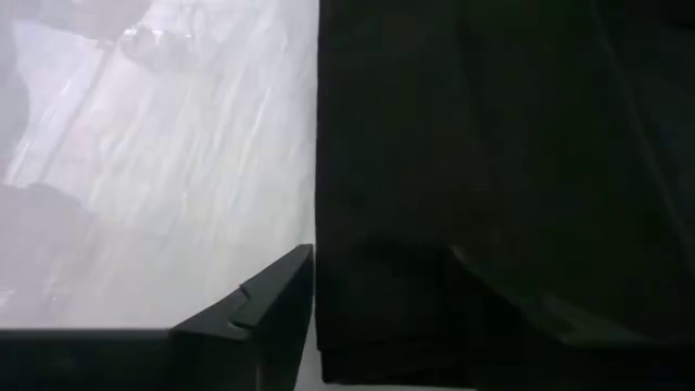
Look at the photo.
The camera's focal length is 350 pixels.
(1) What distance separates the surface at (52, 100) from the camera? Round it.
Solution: Somewhere near 14 cm.
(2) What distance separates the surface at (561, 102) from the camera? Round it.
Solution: Somewhere near 14 cm.
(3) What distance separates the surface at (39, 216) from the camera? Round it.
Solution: Somewhere near 12 cm.
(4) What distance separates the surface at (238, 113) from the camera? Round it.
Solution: Somewhere near 14 cm.
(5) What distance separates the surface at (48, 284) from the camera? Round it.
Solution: Somewhere near 11 cm.
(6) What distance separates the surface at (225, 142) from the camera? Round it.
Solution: Somewhere near 13 cm.
